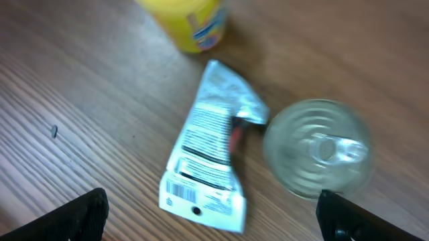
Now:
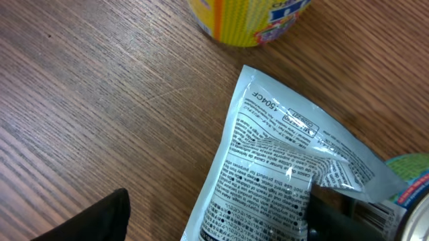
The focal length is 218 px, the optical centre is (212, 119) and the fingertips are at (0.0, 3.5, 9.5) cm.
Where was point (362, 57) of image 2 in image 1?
[266, 53]
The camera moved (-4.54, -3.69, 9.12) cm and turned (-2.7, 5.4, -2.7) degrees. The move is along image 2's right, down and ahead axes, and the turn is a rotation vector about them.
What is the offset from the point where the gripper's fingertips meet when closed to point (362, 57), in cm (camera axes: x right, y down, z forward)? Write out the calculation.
In image 1: (266, 53)
Lens distortion: small
Corrected for the turn = (266, 53) rotated by (2.7, -5.4, 2.7) degrees = (249, 45)
Disparity in x = 249 - 362 = -113 px
Pixels from centre = 249 - 212 = 37 px
Depth = (focal length * move right - pixels from centre * move ahead) / disparity = (218 * (-4.54) - 37 * 9.12) / (-113) = (-989.72 - 337.44) / (-113) = -1327.16 / (-113) = 11.7 cm
Right of the camera = (x - centre x) * depth / focal length = (362 - 212) * 11.7 / 218 = 8.1 cm
Down from the camera = (y - centre y) * depth / focal length = (57 - 119) * 11.7 / 218 = -3.3 cm
From the fingertips = (right, down, depth) - fingertips = (8.1, -3.3, 11.7) - (0.0, 3.5, 9.5) = (8.1, -6.8, 2.2) cm
If I closed now, would that point be between the fingertips? no
